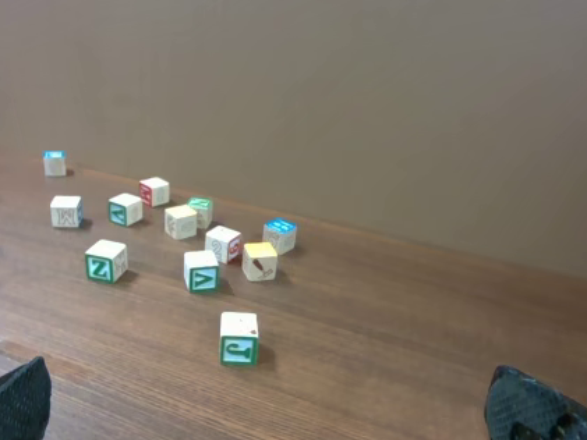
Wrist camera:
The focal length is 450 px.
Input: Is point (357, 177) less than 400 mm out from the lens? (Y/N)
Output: N
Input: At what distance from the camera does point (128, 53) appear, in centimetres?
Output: That's 63.0 cm.
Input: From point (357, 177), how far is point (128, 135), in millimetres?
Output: The distance is about 352 mm.
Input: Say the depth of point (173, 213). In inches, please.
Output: Somewhere near 21.2 in.
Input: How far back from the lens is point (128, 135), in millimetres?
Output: Looks like 680 mm.
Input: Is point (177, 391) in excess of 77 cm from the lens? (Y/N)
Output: N
